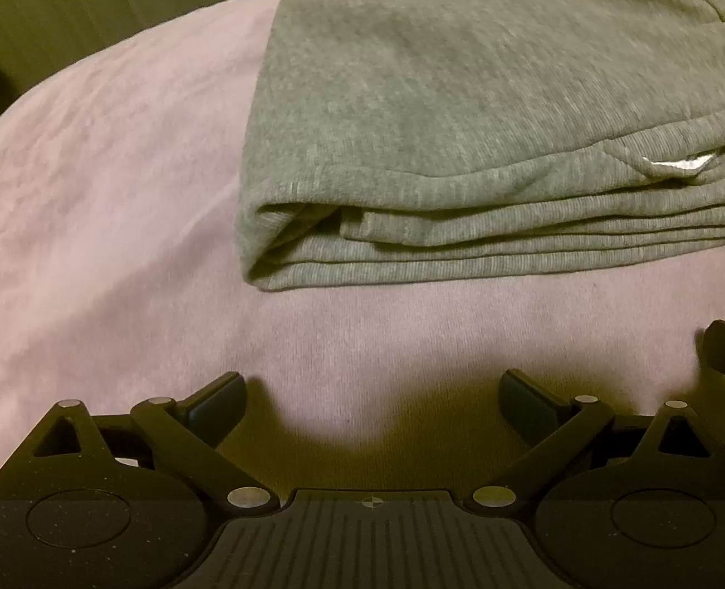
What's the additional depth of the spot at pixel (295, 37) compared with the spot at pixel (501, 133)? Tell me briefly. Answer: About 2.5 inches.
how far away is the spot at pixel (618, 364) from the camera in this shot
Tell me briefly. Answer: Around 6.4 inches.
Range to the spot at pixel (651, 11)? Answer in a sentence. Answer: It's roughly 6.9 inches from the lens.
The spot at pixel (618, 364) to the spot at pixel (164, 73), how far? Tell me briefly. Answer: About 16.5 inches apart.
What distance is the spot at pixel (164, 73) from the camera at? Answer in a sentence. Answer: That's 12.9 inches.
